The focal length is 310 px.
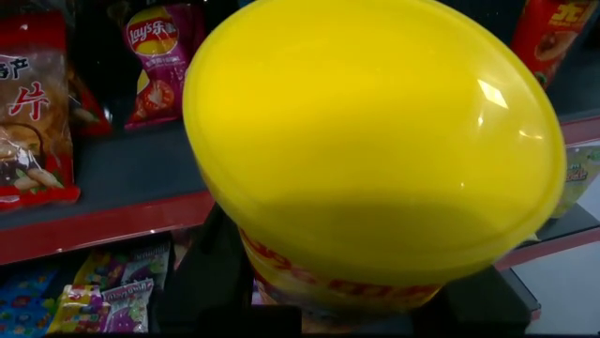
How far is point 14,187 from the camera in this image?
0.359 meters

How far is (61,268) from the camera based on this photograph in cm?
75.8

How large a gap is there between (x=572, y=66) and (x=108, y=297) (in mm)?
1075

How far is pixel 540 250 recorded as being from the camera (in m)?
0.804

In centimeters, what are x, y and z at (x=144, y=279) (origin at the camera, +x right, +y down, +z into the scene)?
(-37.1, 24.5, 72.0)

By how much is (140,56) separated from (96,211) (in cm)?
23.5

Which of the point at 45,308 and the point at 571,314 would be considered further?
the point at 571,314

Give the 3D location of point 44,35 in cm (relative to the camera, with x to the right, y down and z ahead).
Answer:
(-35.5, -19.3, 41.7)

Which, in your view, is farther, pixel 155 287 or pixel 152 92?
pixel 155 287

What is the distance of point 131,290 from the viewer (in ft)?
2.221

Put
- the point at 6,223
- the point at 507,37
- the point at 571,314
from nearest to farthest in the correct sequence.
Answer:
the point at 6,223, the point at 507,37, the point at 571,314

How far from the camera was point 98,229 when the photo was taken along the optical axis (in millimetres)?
360

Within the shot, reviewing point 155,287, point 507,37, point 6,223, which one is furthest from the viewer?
point 155,287

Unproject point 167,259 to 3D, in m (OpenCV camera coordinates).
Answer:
(-0.336, 0.210, 0.764)

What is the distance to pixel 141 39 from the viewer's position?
0.444 m

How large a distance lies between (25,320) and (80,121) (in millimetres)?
536

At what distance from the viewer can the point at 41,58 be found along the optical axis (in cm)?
40.6

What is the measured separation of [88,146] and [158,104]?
12.0cm

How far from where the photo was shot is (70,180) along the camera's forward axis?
1.248ft

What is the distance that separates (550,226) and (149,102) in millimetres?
1005

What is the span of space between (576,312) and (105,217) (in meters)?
1.586

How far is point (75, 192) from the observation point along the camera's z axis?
1.202ft
